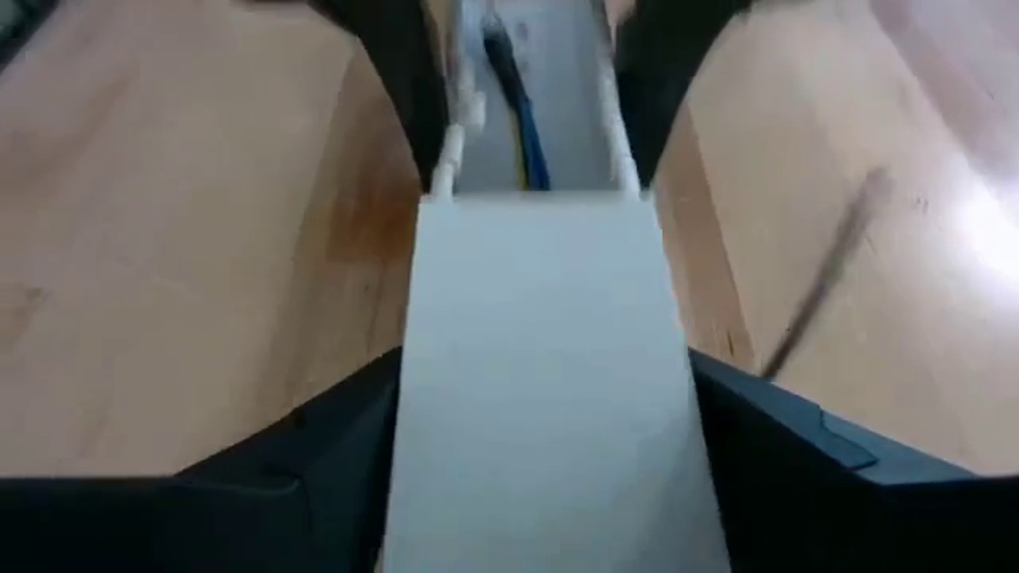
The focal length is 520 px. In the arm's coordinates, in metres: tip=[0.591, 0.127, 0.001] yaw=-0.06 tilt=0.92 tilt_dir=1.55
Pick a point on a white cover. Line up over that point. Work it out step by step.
White cover: pixel (542, 366)
Spot straight below the gripper: (558, 375)
Gap right in the picture ≈ -0.004 m
Gap up in the picture ≈ -0.005 m
Picture right, in the arm's axes = (cos(yaw), sin(yaw)) = (cos(-0.06), sin(-0.06)) = (0.998, -0.060)
Picture up, in the arm's axes = (-sin(yaw), cos(yaw)) = (0.060, 0.998)
Move = gap right × picture right + gap up × picture up = -0.004 × (0.998, -0.060) + (-0.005) × (0.060, 0.998) = (-0.004, -0.005) m
Target = tip + move = (0.591, 0.127) + (-0.004, -0.005) = (0.587, 0.122) m
Length of the move = √((-0.004)² + (-0.005)²) = 0.006 m
Lined up before moving (within 0.02 m)? 0.006 < 0.02, so yes
